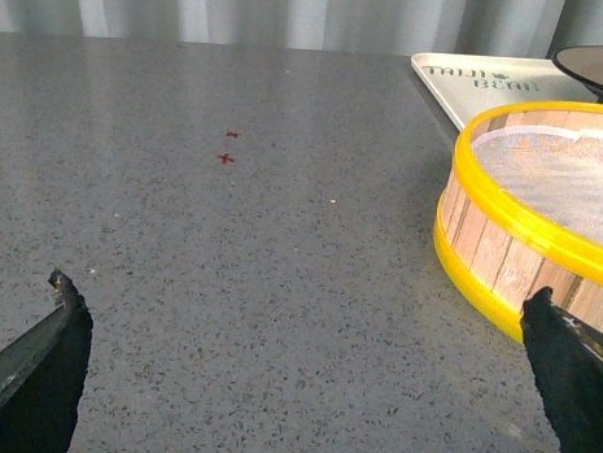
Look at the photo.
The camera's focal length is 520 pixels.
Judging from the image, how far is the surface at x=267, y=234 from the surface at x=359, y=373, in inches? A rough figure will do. 5 inches
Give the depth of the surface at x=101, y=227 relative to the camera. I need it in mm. 322 millimetres
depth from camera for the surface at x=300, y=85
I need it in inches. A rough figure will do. 23 inches
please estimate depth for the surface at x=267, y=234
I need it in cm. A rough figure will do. 33 centimetres
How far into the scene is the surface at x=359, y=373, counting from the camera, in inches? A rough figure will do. 10 inches
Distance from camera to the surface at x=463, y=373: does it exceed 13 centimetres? yes
